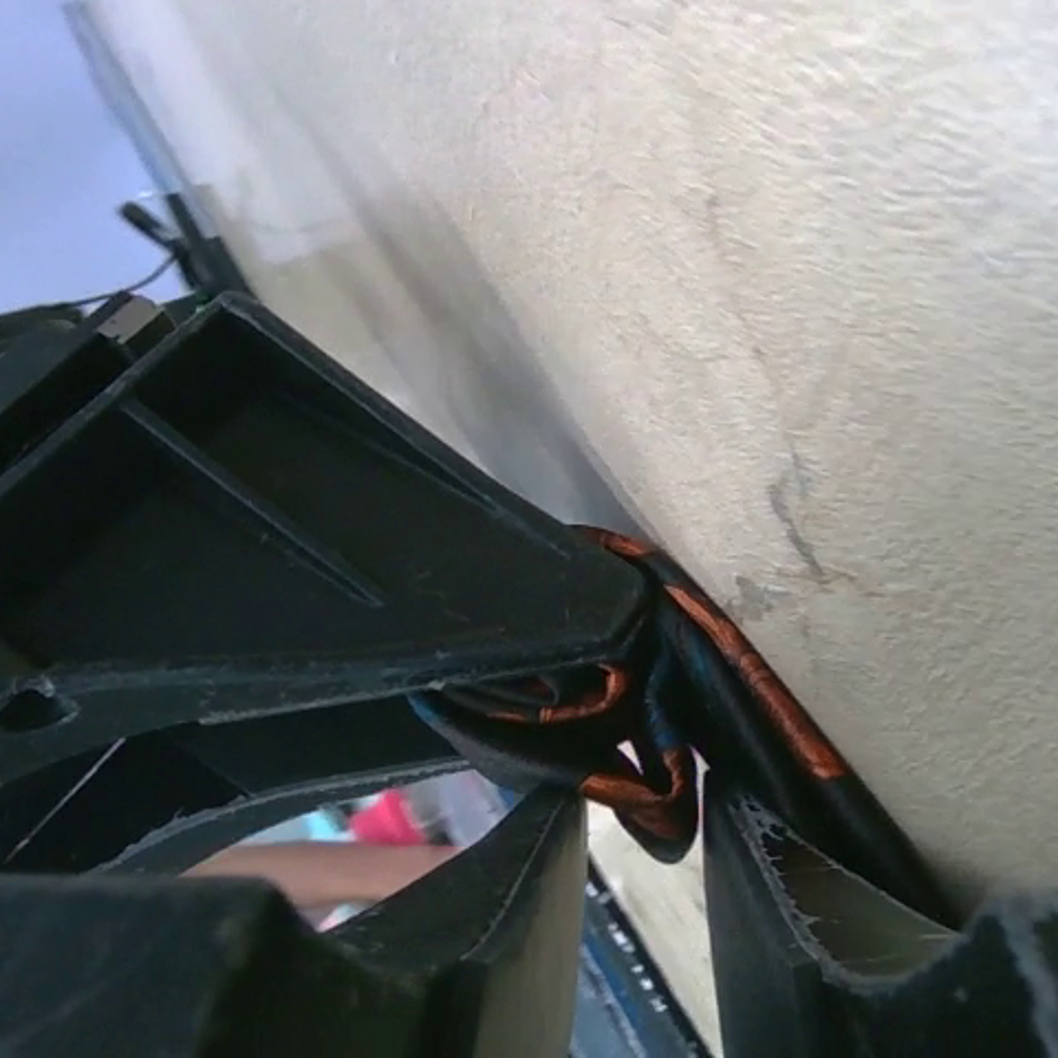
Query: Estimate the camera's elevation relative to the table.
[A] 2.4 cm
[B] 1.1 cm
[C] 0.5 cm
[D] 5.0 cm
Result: D
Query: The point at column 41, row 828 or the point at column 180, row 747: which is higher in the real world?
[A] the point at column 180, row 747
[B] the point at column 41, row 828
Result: B
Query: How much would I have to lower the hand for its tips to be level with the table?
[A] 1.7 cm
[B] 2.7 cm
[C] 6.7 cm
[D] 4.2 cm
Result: A
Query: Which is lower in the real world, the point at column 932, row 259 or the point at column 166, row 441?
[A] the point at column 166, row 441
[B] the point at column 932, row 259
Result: B
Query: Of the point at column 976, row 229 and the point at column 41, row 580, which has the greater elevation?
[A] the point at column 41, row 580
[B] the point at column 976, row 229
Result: A
